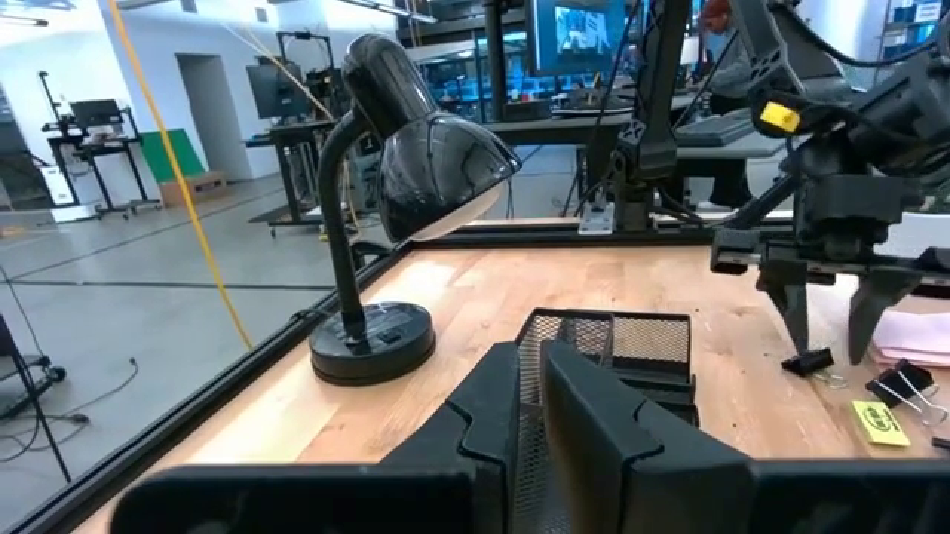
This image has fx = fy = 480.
Input: Would choosing the black desk lamp be an error if the request was for whichever of the black desk lamp and the binder clip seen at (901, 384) is further left in the image?
(1) no
(2) yes
Output: 1
Input: If a sheet slid horizontally across the camera's lens and covered the binder clip before the black desk lamp, which side did it come in from, right or left?
(1) right
(2) left
Output: 1
Input: Using top-left origin pixel coordinates, which of the black desk lamp or the binder clip has the maximum vertical coordinate?
(1) the black desk lamp
(2) the binder clip
Output: 2
